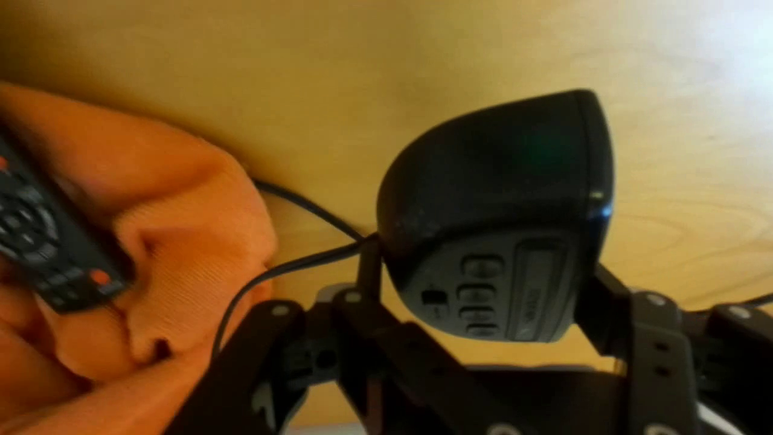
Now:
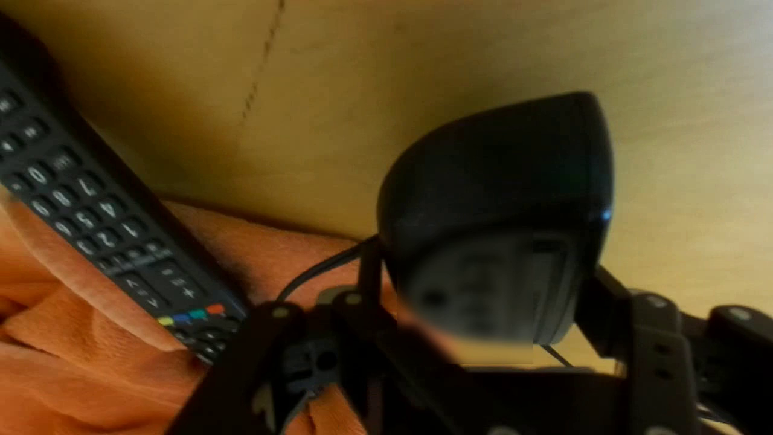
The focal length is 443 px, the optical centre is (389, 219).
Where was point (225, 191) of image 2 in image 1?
[34, 60]
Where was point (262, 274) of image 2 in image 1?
[70, 147]
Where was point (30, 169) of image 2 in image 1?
out of view
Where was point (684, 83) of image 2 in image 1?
out of view
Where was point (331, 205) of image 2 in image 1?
[141, 76]
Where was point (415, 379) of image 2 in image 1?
on the gripper
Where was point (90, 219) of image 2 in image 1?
out of view
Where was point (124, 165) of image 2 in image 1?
out of view
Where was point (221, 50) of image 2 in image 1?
out of view
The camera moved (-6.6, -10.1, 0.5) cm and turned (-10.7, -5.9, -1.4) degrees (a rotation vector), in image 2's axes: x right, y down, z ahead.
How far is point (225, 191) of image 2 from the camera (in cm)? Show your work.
In image 1: (34, 60)
Lens distortion: small
Without the rotation = (34, 60) rotated by (10.7, 5.9, 1.4) degrees = (82, -33)
Parallax in y = -33 - 191 = -224 px
Pixels from centre = -33 - 219 = -252 px
Depth = (focal length * move down - pixels from centre * move ahead) / parallax = (443 * (-10.1) - (-252) * 0.5) / (-224) = (-4474.3 - (-126)) / (-224) = -4348.3 / (-224) = 19.4 cm
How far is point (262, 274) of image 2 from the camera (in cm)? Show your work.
In image 1: (70, 147)
Lens distortion: small
Without the rotation = (70, 147) rotated by (10.7, 5.9, 1.4) degrees = (124, 59)
Parallax in y = 59 - 274 = -215 px
Pixels from centre = 59 - 219 = -160 px
Depth = (focal length * move down - pixels from centre * move ahead) / parallax = (443 * (-10.1) - (-160) * 0.5) / (-215) = (-4474.3 - (-80)) / (-215) = -4394.3 / (-215) = 20.4 cm
